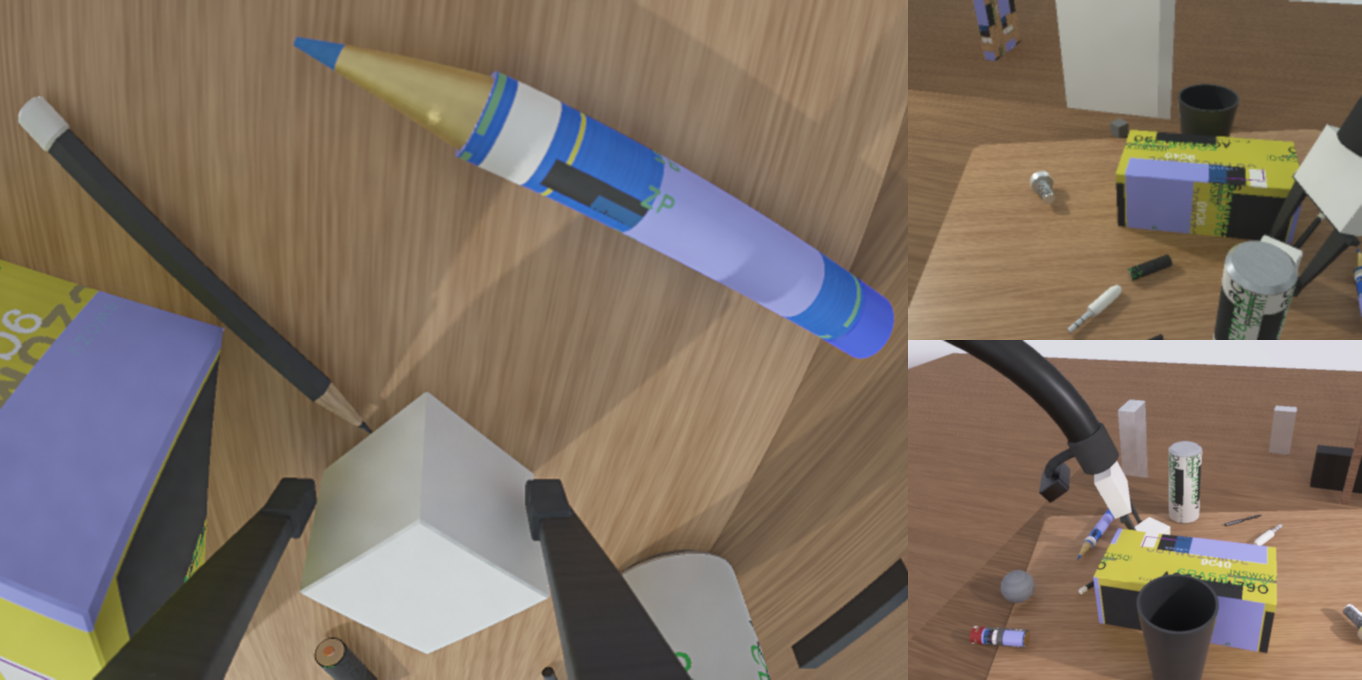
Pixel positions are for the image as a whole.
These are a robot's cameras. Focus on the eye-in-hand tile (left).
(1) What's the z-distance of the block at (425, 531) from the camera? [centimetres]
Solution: 12.1 cm.
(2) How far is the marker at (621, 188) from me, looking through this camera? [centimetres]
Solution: 10.6 cm.
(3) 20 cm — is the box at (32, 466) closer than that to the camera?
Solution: Yep.
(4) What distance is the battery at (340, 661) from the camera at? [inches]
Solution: 8.5 in.
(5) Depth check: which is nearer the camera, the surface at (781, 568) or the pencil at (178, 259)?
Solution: The pencil at (178, 259).
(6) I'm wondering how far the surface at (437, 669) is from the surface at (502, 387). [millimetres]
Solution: 162 mm.
